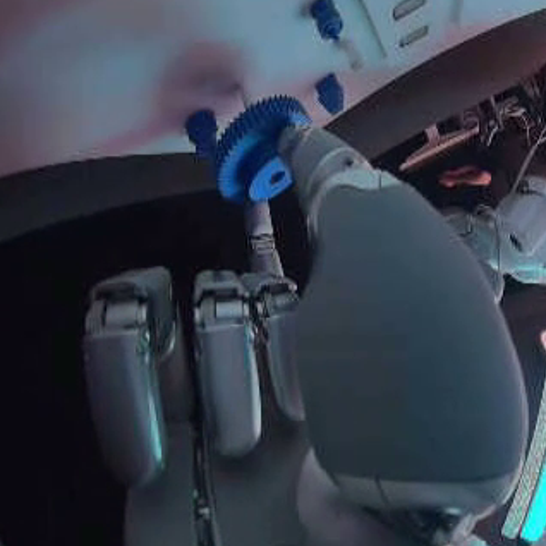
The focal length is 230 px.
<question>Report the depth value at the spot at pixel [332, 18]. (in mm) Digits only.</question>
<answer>89</answer>
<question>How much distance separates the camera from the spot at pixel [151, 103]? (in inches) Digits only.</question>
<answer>4.6</answer>
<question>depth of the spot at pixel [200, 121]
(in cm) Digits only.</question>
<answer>14.5</answer>
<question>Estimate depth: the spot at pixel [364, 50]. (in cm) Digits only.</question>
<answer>13.6</answer>
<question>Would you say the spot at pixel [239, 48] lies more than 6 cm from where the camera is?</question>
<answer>Yes.</answer>
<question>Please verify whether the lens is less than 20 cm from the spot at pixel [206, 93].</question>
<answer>Yes.</answer>
